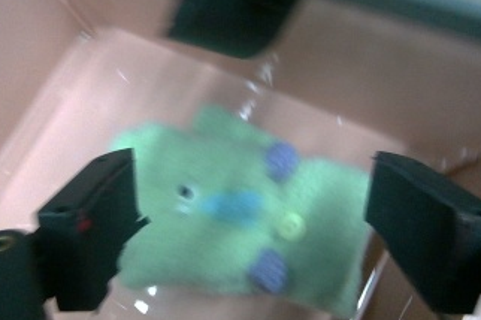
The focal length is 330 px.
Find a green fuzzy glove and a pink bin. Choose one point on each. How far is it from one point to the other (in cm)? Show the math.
Green fuzzy glove: pixel (220, 234), depth ≈ 12.1 cm
Pink bin: pixel (390, 77), depth ≈ 12.5 cm
Difference in the image plane ≈ 8.9 cm
Depth difference = 12.5 − 12.1 = 0.4 cm
Distance = √(difference in the image plane² + depth difference²) = √(8.9² + 0.4²) = 8.9 cm
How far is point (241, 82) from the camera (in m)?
0.19
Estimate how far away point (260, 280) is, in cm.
10.7
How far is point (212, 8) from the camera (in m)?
0.07
